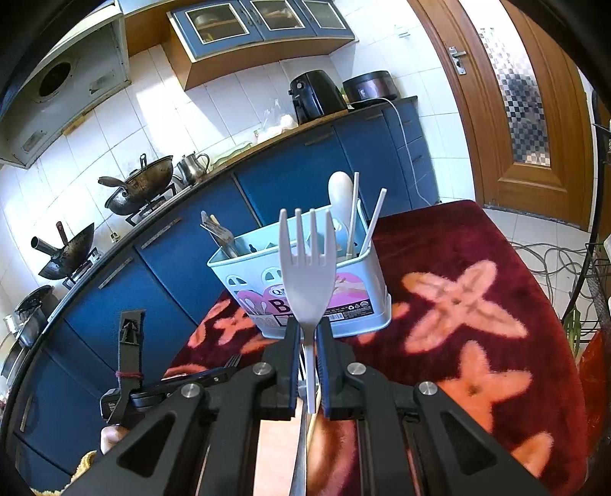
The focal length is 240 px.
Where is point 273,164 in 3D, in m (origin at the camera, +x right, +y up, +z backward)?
(-0.111, 0.343, -0.742)

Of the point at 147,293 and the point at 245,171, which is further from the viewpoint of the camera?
the point at 245,171

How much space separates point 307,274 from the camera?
4.92 inches

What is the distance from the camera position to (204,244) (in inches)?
26.72

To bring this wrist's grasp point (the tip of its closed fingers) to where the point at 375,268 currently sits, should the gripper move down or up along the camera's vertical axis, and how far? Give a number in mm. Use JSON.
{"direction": "up", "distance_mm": 33}

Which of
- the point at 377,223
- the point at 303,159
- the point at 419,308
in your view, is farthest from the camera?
the point at 303,159

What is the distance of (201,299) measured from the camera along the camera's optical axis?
0.708m

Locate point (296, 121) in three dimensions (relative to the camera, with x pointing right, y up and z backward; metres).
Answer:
(-0.046, 0.705, -1.001)

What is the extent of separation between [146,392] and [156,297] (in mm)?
560

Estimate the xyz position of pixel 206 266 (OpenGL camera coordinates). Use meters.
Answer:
(-0.317, -0.004, -0.698)

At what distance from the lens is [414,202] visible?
4.142 ft

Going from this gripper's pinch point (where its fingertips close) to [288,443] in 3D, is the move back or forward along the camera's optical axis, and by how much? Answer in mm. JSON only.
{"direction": "forward", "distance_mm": 49}

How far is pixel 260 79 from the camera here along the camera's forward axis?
1.051 metres

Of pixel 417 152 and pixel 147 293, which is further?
pixel 417 152

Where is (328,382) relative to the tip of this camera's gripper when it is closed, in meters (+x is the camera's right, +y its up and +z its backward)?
(0.007, -0.004, 0.056)

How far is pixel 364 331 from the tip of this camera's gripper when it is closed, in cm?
15.9

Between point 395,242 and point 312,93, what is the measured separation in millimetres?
984

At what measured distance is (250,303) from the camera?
0.287 metres

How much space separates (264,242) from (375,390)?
0.257 meters

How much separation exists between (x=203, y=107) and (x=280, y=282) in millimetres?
1217

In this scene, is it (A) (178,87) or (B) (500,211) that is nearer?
(A) (178,87)

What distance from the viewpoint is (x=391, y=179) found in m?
1.103

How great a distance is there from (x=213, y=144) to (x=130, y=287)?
847 mm

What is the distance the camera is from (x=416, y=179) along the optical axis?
123.1 cm

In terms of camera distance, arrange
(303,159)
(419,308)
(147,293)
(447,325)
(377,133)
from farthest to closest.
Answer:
(377,133) > (303,159) > (147,293) > (419,308) > (447,325)

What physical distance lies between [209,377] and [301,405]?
0.110 m

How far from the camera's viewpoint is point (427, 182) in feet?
4.303
